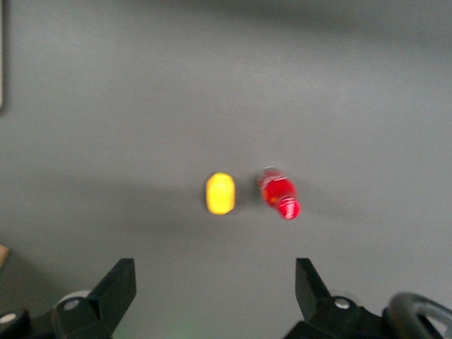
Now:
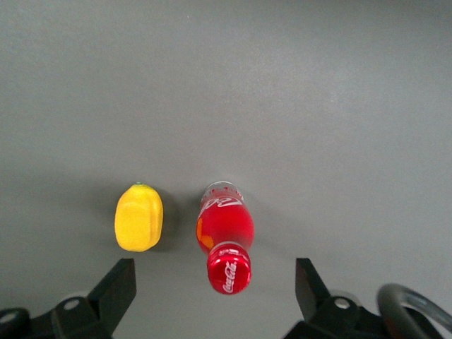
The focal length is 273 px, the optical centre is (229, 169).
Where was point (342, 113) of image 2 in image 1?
[345, 114]
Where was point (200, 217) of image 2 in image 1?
[265, 188]
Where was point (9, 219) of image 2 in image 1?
[140, 200]
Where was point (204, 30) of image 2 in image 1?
[251, 70]
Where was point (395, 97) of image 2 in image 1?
[381, 99]
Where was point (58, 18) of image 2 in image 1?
[161, 74]
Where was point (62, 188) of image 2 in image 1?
[170, 178]
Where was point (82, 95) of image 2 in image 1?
[178, 120]
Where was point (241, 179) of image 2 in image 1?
[280, 163]
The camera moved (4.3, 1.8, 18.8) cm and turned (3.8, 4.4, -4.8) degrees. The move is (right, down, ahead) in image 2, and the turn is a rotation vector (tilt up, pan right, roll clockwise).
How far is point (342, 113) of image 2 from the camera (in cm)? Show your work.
Same point in image 1: (345, 114)
Lens distortion: small
With the camera's turn undone = (345, 114) rotated by (-3.8, -4.4, 4.8) degrees = (323, 143)
Disparity in y = 143 − 113 = 30 px
Pixels from centre = 143 − 169 = -26 px
Depth = (focal length × move down − pixels from centre × move ahead) ÷ disparity = (273 × 1.8 − (-26) × 18.8) ÷ 30 = (491.4 − (-488.8)) ÷ 30 = 980.2 ÷ 30 = 32.7 cm
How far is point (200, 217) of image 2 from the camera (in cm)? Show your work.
Same point in image 1: (265, 188)
Lens distortion: small
With the camera's turn undone = (265, 188) rotated by (-3.8, -4.4, 4.8) degrees = (242, 208)
Disparity in x = 242 − 200 = 42 px
Pixels from centre = 242 − 229 = 13 px
Depth = (focal length × move right − pixels from centre × move ahead) ÷ disparity = (273 × 4.3 − 13 × 18.8) ÷ 42 = (1173.9 − 244.4) ÷ 42 = 929.5 ÷ 42 = 22.1 cm
